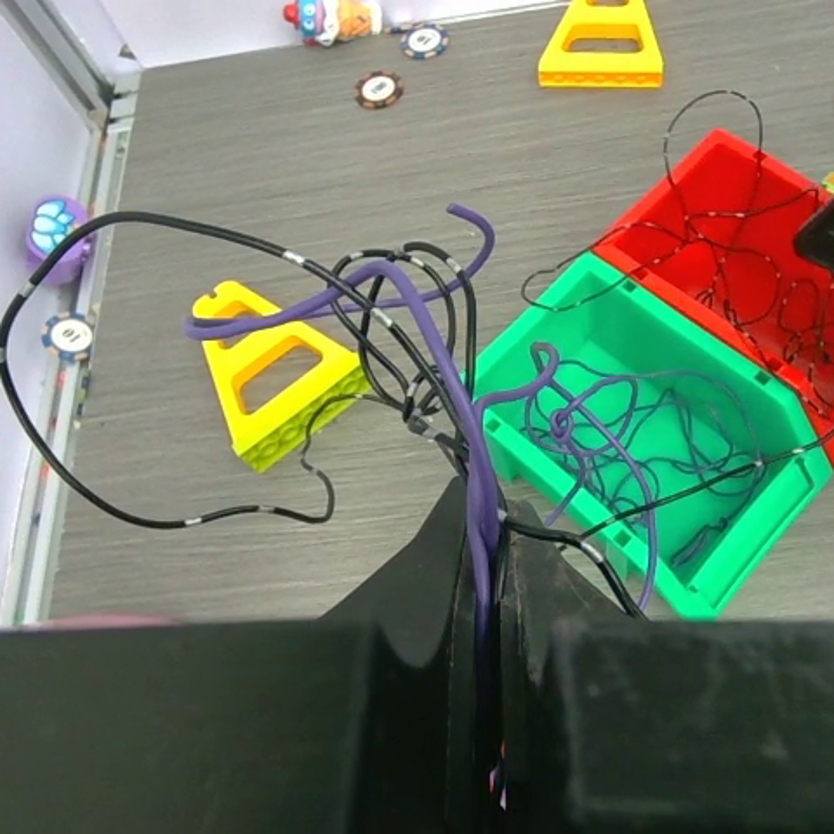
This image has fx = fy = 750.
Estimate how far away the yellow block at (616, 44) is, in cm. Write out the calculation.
True size ≈ 8.4 cm
Edge pixels: (549, 44), (657, 44)
Size in the image = 657 − 549 = 108 px
Depth = focal length × true size / size in the image = 750 × 8.4 / 108 = 58.3 cm
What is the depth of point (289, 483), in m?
0.478
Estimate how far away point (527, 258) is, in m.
0.530
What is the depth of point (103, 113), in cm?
67.6
